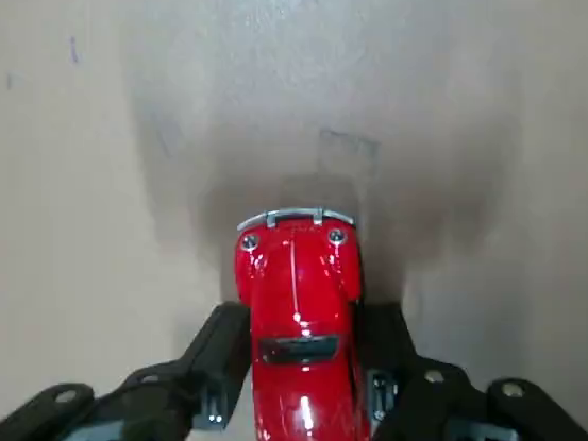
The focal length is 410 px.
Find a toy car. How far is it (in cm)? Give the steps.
Position in the image: (299, 273)
Endpoints: (251, 330), (352, 324)
Span in pixels = sqrt((352 - 251)^2 + (330 - 324)^2) = 101 px
Real span ≈ 3.2 cm
Depth = focal length * real span / span in pixels = 410 * 3.2 / 101 = 13.0 cm
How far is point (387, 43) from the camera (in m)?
0.150
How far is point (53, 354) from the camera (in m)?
0.177
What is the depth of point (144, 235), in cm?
16.6
